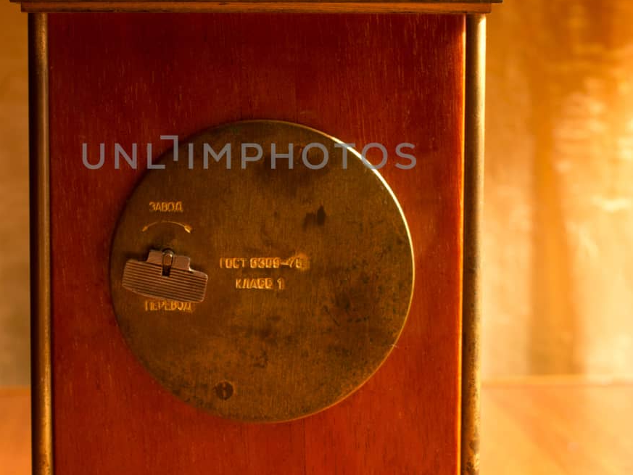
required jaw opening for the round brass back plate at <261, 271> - 7.4cm
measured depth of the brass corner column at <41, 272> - 41.5cm
